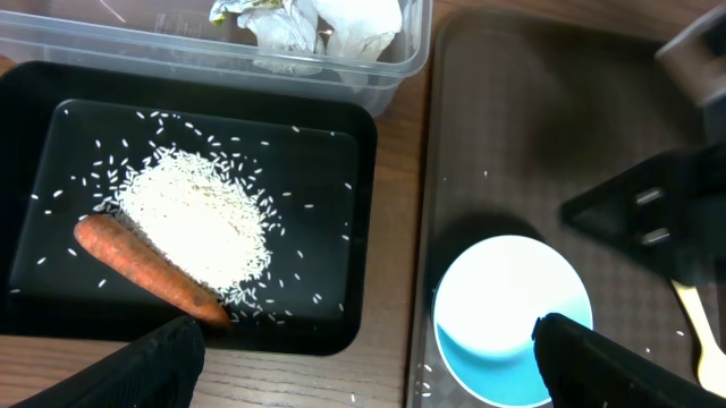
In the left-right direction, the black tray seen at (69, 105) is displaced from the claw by 24.1 cm to the left.
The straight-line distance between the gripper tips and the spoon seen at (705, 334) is 38.1 cm.
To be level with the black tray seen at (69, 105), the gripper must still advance 23.0 cm.
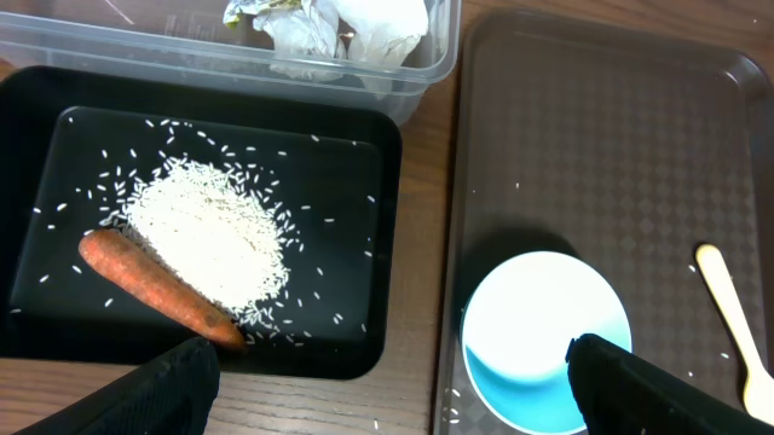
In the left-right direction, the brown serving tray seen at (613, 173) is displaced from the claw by 19.6 cm to the right.
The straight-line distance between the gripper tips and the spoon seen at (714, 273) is 36.1 cm.
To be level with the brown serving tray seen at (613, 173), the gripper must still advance 25.5 cm.
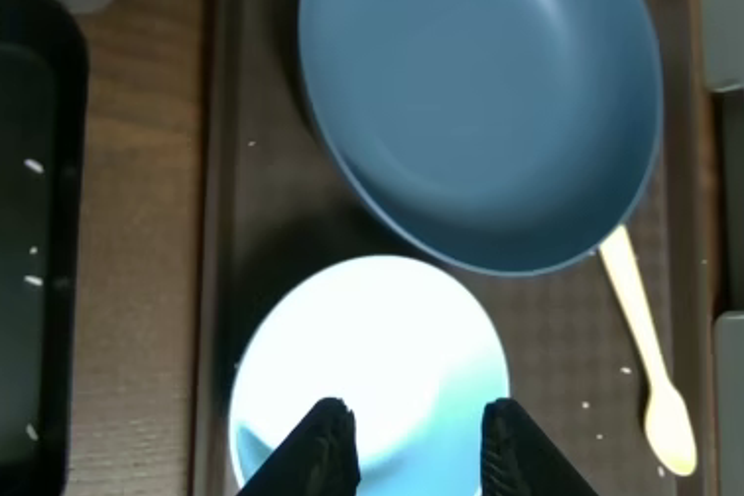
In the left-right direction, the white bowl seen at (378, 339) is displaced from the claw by 1.5 cm to the left.
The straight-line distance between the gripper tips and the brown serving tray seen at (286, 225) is 20.2 cm.
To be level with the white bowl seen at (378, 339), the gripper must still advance 16.5 cm.
